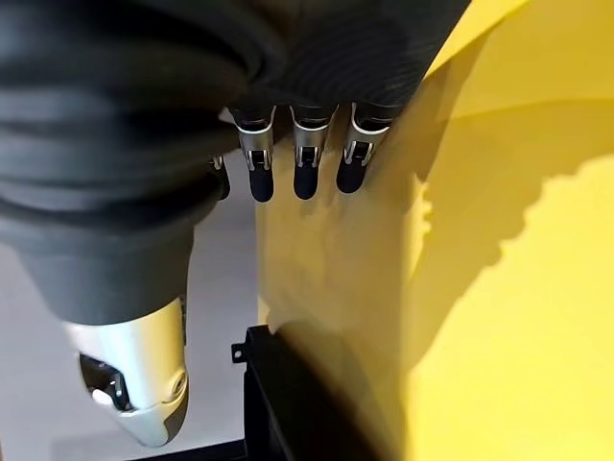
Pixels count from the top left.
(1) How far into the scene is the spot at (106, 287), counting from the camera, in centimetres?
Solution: 5.5 cm
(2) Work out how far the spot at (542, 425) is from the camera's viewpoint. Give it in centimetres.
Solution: 6.8 cm
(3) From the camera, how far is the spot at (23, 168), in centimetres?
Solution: 4.3 cm
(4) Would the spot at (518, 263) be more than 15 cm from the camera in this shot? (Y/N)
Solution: N
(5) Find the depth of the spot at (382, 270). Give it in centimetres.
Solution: 12.5 cm
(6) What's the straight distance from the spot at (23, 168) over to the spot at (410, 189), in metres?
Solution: 0.102 m
